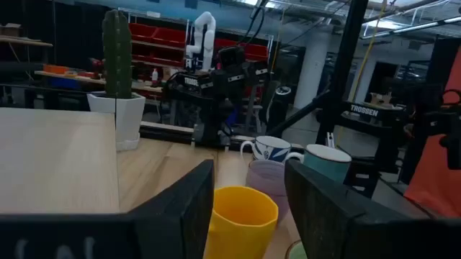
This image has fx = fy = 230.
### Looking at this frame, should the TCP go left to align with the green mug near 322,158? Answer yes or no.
No.

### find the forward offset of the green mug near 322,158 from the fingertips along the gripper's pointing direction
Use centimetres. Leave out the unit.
31.6

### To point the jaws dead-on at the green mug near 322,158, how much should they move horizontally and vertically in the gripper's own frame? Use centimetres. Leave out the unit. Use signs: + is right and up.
(16.6, -15.0)

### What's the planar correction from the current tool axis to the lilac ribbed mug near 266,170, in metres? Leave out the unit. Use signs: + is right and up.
(0.051, -0.150)

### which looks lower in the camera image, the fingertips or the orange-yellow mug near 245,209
The orange-yellow mug near 245,209.

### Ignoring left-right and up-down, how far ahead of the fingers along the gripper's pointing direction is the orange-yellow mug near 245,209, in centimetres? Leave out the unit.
16.8

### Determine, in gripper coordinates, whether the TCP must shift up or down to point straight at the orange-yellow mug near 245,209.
down

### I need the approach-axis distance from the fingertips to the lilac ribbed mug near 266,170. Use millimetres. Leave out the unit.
270

